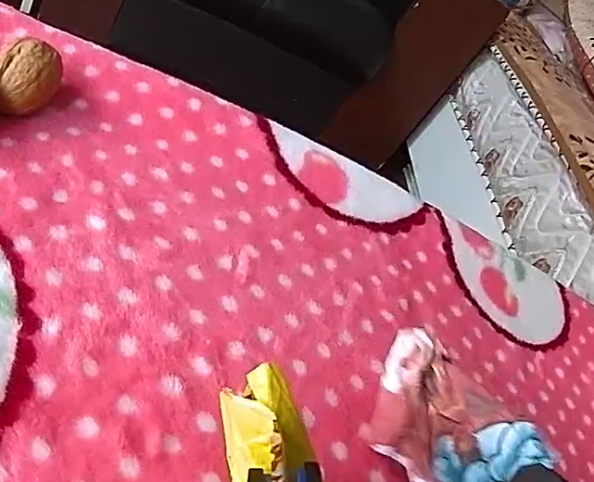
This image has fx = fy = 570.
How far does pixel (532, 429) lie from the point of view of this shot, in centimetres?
19.9 centimetres
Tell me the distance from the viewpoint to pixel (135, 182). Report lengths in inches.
9.6 inches
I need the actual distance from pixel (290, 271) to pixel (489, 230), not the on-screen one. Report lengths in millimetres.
799 millimetres
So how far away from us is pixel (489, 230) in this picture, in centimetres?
97.7 centimetres
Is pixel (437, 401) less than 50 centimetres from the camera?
Yes
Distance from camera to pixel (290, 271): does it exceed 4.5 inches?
Yes
